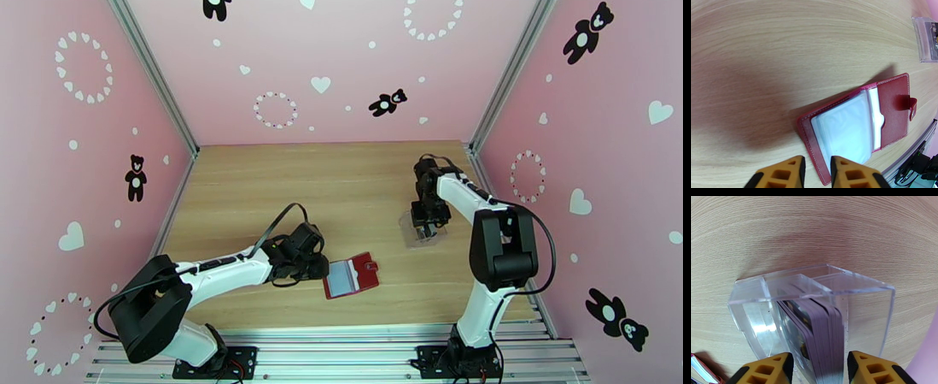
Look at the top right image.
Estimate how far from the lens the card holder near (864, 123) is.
13.5 centimetres
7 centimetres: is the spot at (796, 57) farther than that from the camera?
yes
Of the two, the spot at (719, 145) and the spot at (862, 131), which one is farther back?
the spot at (862, 131)
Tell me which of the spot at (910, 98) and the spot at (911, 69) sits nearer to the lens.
the spot at (910, 98)
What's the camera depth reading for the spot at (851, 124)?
12.8 centimetres
